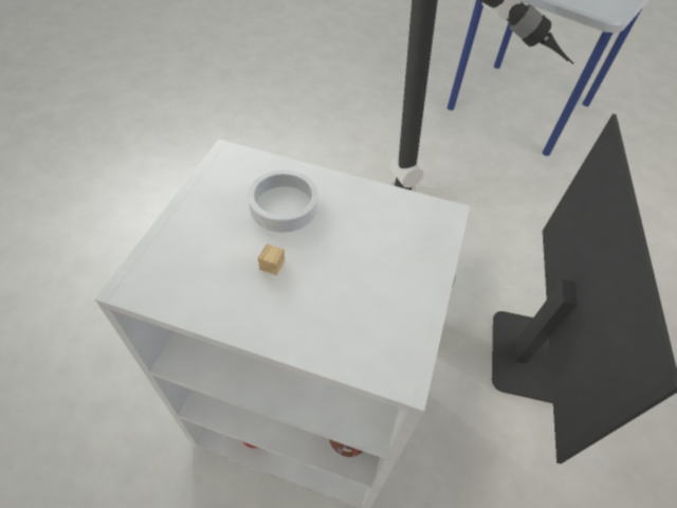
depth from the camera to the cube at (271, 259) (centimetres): 55.7
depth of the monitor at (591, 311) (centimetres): 85.9
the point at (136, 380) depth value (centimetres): 107.6
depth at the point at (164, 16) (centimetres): 207.3
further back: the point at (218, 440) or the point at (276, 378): point at (218, 440)
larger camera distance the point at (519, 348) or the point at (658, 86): point at (658, 86)
